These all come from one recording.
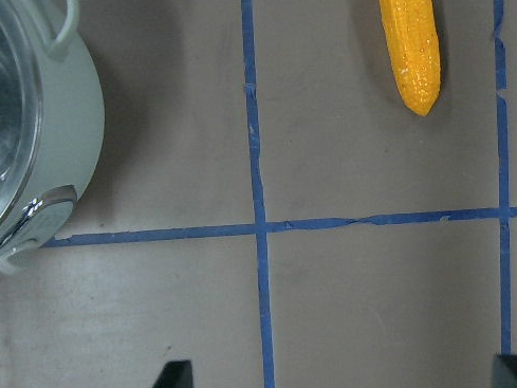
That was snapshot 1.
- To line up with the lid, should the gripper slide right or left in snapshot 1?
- Left
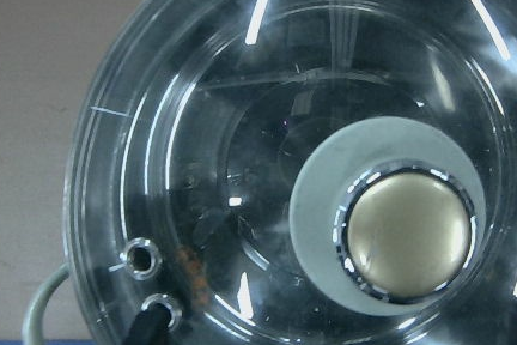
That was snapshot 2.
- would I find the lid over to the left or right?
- Right
